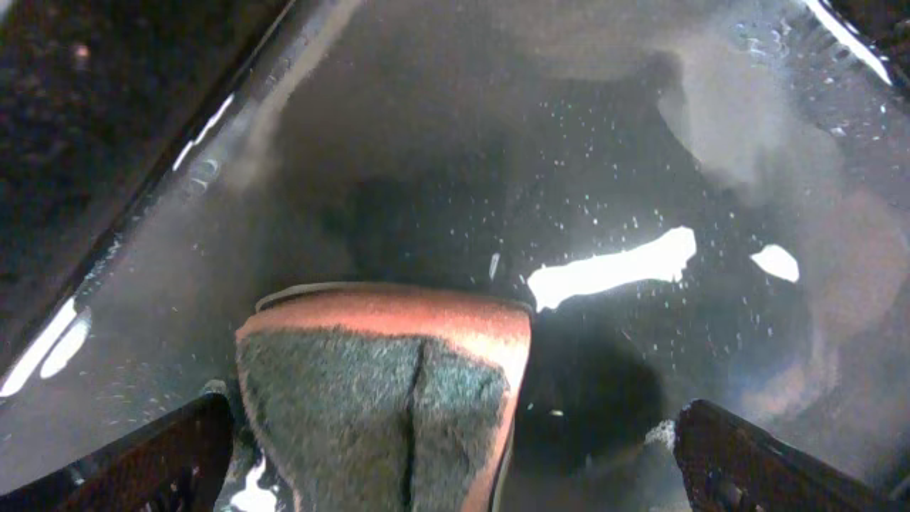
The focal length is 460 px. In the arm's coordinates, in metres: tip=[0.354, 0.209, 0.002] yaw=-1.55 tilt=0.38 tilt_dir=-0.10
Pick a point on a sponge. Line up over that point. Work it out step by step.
Sponge: pixel (380, 391)
Going straight down, the gripper lands at: (452, 421)
Gap right in the picture ≈ -0.013 m
Gap up in the picture ≈ 0.011 m
Picture right, in the arm's axes = (cos(yaw), sin(yaw)) = (cos(-1.55), sin(-1.55)) = (0.021, -1.000)
Picture up, in the arm's axes = (-sin(yaw), cos(yaw)) = (1.000, 0.021)
Move = gap right * picture right + gap up * picture up = -0.013 * (0.021, -1.000) + 0.011 * (1.000, 0.021) = (0.011, 0.013) m
Target = tip + move = (0.354, 0.209) + (0.011, 0.013) = (0.365, 0.222) m
Distance to move = sqrt(0.011^2 + 0.013^2) = 0.017 m
Lined up to begin with (within 0.02 m)? 0.017 < 0.02, so yes
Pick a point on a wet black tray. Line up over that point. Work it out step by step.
Wet black tray: pixel (597, 169)
Going straight down, the gripper lands at: (452, 421)
Gap right in the picture ≈ 0.030 m
Gap up in the picture ≈ 0.052 m
Picture right, in the arm's axes = (cos(yaw), sin(yaw)) = (cos(-1.55), sin(-1.55)) = (0.021, -1.000)
Picture up, in the arm's axes = (-sin(yaw), cos(yaw)) = (1.000, 0.021)
Move = gap right * picture right + gap up * picture up = 0.030 * (0.021, -1.000) + 0.052 * (1.000, 0.021) = (0.053, -0.029) m
Target = tip + move = (0.354, 0.209) + (0.053, -0.029) = (0.407, 0.180) m
Distance to move = sqrt(0.053^2 + (-0.029)^2) = 0.060 m
Lined up to begin with (within 0.02 m)? 0.060 >= 0.02, so no
